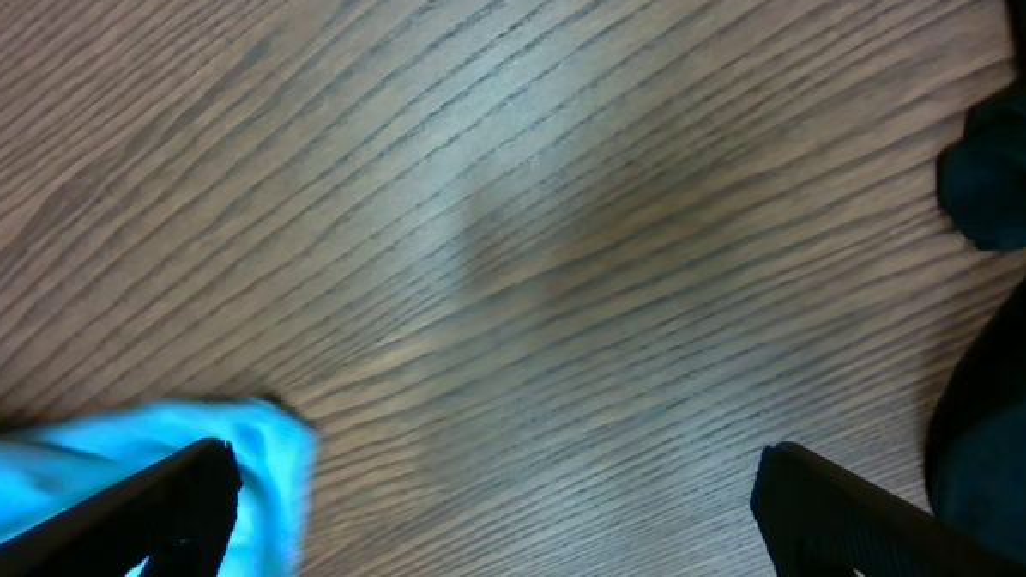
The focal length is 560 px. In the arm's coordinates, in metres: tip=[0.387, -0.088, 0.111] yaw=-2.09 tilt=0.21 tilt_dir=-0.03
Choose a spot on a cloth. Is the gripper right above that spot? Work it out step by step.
Cloth: pixel (26, 474)
Spot straight below the gripper: (529, 283)
Offset right in the picture ≈ -0.210 m
Offset up in the picture ≈ -0.088 m
Picture right, in the arm's axes = (cos(yaw), sin(yaw)) = (cos(-2.09), sin(-2.09)) = (-0.496, -0.868)
Picture up, in the arm's axes = (-sin(yaw), cos(yaw)) = (0.868, -0.496)
Move = offset right × picture right + offset up × picture up = -0.210 × (-0.496, -0.868) + (-0.088) × (0.868, -0.496) = (0.028, 0.226) m
Goal = tip + move = (0.387, -0.088) + (0.028, 0.226) = (0.415, 0.138) m
Length of the move = √(0.028² + 0.226²) = 0.228 m
Lined up (within 0.02 m)? 0.228 ≥ 0.02, so no
